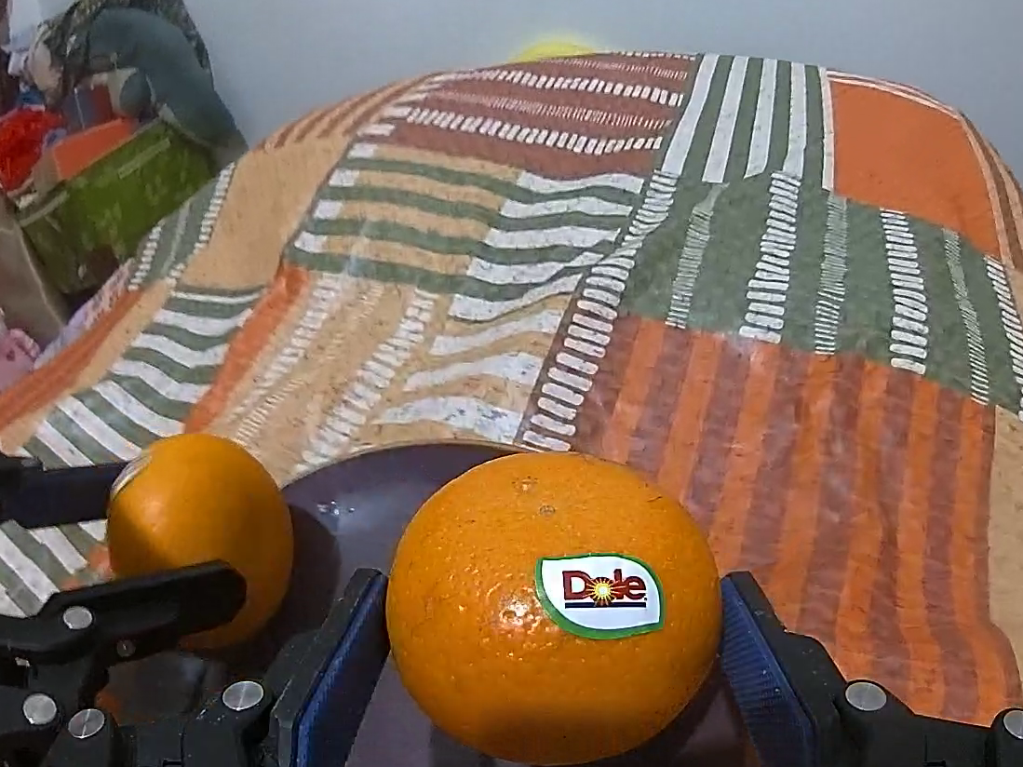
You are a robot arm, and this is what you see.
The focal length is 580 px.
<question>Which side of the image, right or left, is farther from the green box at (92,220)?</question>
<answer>Right</answer>
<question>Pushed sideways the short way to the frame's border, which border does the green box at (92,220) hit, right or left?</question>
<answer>Left</answer>
